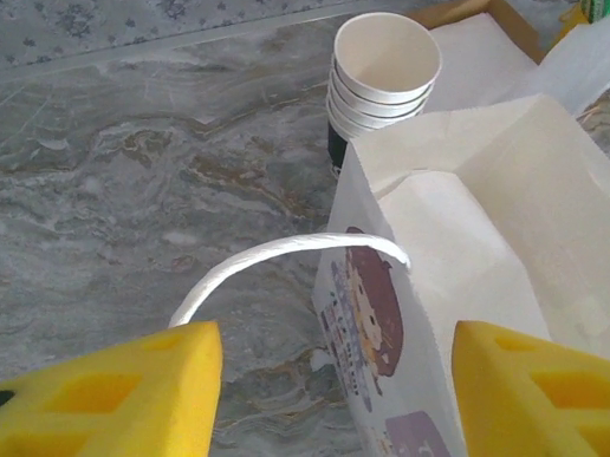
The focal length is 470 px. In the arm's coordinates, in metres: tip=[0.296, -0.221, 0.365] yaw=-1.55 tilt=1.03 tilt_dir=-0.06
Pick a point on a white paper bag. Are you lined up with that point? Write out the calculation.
White paper bag: pixel (525, 233)
Spot straight below the gripper: (281, 443)
Gap right in the image ≈ 0.139 m
Gap up in the image ≈ 0.106 m
Image right, in the arm's axes = (cos(yaw), sin(yaw)) = (cos(-1.55), sin(-1.55)) = (0.021, -1.000)
Image up, in the arm's axes = (-sin(yaw), cos(yaw)) = (1.000, 0.021)
Move = gap right * image right + gap up * image up = 0.139 * (0.021, -1.000) + 0.106 * (1.000, 0.021) = (0.109, -0.137) m
Goal = tip + move = (0.296, -0.221) + (0.109, -0.137) = (0.405, -0.358) m
Distance to move = sqrt(0.109^2 + (-0.137)^2) = 0.175 m
Lined up (within 0.02 m)? 0.175 >= 0.02, so no
